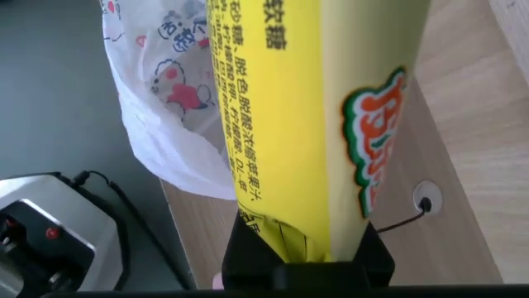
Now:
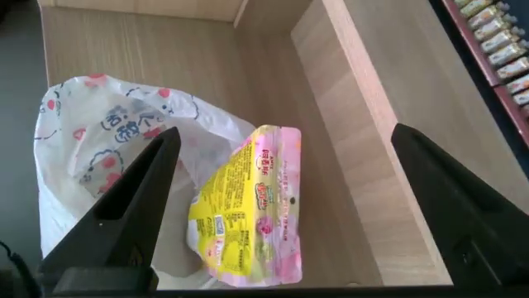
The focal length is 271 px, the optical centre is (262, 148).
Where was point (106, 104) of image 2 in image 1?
[160, 9]
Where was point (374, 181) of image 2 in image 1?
[454, 71]
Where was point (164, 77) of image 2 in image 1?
out of view
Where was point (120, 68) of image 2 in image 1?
out of view
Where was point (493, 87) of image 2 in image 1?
out of view
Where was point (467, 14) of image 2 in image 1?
out of view
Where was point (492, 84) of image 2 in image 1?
out of view
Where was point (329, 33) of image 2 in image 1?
out of view
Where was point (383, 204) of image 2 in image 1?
[464, 95]
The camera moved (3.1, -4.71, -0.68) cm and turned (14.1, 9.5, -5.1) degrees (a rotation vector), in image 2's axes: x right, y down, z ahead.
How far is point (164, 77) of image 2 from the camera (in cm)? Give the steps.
Match in image 1: out of view, so can't triangulate
Depth ≈ 48.0 cm
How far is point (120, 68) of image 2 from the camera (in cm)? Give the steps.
Match in image 1: out of view, so can't triangulate
Depth ≈ 45.3 cm
